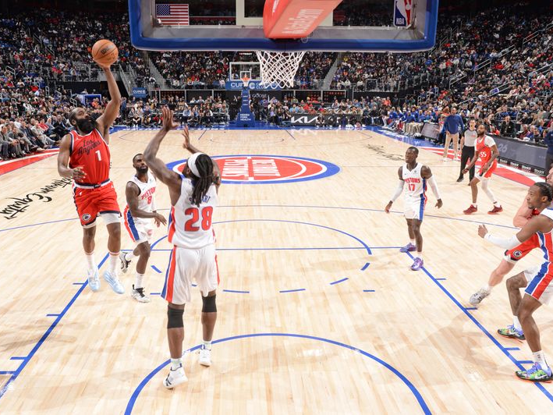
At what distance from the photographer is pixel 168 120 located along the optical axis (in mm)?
3638

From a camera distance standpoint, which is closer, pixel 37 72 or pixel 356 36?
pixel 356 36

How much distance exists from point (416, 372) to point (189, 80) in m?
28.2

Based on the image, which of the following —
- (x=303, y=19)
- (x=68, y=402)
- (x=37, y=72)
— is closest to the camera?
(x=68, y=402)

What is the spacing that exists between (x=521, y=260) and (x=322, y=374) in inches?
158

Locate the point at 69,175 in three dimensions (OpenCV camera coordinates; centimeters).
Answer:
(-201, -31, 457)

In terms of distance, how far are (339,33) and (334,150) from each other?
923cm

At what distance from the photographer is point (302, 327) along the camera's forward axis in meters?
4.70

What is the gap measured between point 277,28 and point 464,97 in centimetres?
2016

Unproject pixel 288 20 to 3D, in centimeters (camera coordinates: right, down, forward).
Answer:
(17, -269, 687)

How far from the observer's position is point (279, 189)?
10702 millimetres

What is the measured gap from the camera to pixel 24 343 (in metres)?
4.34

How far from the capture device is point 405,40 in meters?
7.43

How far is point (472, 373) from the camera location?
4.00 m

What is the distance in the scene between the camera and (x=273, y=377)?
387cm

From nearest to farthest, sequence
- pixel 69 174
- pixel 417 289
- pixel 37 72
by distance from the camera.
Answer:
pixel 69 174, pixel 417 289, pixel 37 72

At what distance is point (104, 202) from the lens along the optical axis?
16.9ft

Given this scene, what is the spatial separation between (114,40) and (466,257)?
107 ft

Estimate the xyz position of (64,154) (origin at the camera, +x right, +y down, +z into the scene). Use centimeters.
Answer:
(-218, -54, 483)

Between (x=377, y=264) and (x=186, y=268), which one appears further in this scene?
(x=377, y=264)

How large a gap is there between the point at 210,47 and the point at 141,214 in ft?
12.1

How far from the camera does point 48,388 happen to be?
368cm
